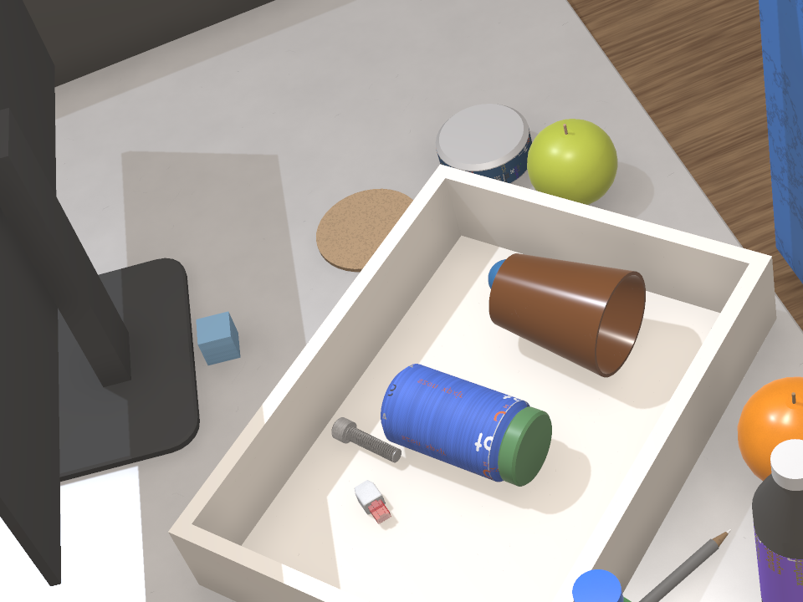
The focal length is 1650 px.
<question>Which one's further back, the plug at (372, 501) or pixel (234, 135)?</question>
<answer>pixel (234, 135)</answer>
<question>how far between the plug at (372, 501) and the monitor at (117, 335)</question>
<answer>about 0.29 m</answer>
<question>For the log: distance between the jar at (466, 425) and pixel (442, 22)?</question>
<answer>about 0.56 m</answer>
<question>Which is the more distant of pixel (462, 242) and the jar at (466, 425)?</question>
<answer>pixel (462, 242)</answer>
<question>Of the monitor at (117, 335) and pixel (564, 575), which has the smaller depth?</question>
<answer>pixel (564, 575)</answer>
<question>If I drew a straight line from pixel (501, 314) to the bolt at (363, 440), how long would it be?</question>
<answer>about 0.15 m</answer>
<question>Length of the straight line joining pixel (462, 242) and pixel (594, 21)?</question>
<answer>about 1.35 m</answer>
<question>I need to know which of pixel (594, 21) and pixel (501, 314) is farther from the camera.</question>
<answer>pixel (594, 21)</answer>
